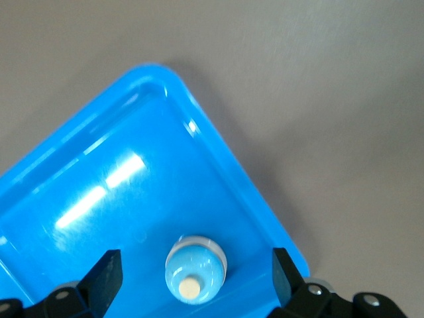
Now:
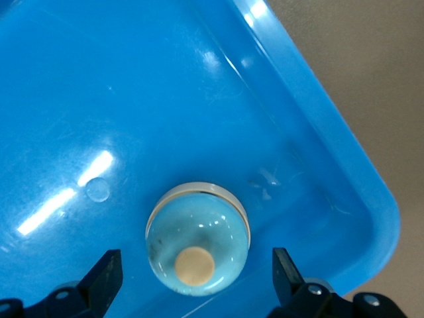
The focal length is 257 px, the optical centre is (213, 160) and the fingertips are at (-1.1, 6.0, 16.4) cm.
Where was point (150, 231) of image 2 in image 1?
[167, 264]
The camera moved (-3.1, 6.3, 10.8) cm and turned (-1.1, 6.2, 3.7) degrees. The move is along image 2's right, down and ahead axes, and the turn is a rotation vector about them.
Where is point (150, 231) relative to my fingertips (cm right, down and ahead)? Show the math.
Match in image 1: (167, 264)
Lens distortion: small
Without the rotation = (167, 264) rotated by (1.1, -6.2, -3.7) degrees = (145, 264)
Disparity in y = 264 − 231 = 33 px
Pixels from centre = 264 − 160 = 104 px
Depth = (focal length × move down − pixels from centre × move ahead) / disparity = (257 × 6.3 − 104 × 10.8) / 33 = (1619.1 − 1123.2) / 33 = 495.9 / 33 = 15.0 cm
Right of the camera = (x − centre x) × depth / focal length = (150 − 213) × 15.0 / 257 = -3.7 cm
Down from the camera = (y − centre y) × depth / focal length = (231 − 160) × 15.0 / 257 = 4.1 cm
From the fingertips = (right, down, depth) − fingertips = (-3.7, 4.1, 15.0) − (-1.1, 6.0, 16.4) = (-2.6, -1.9, -1.4) cm
If I closed now, would that point be between the fingertips? no
